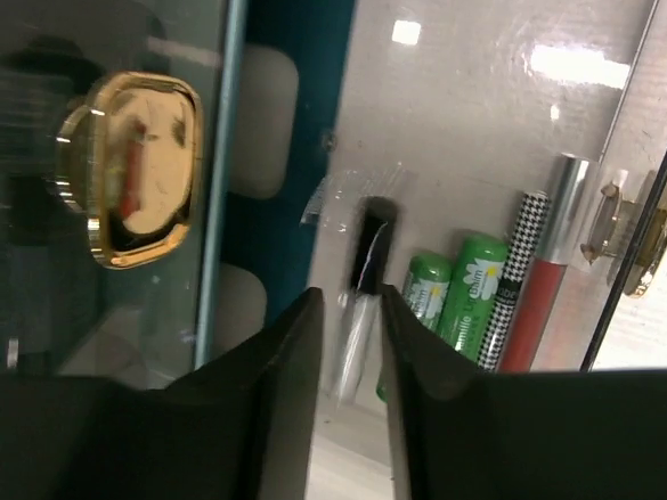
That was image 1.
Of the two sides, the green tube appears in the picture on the right.
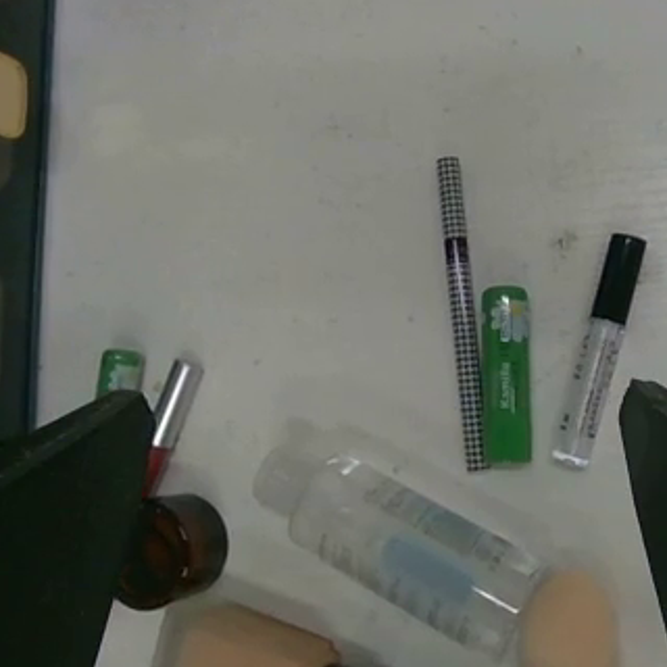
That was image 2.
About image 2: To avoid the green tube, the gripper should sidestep left.
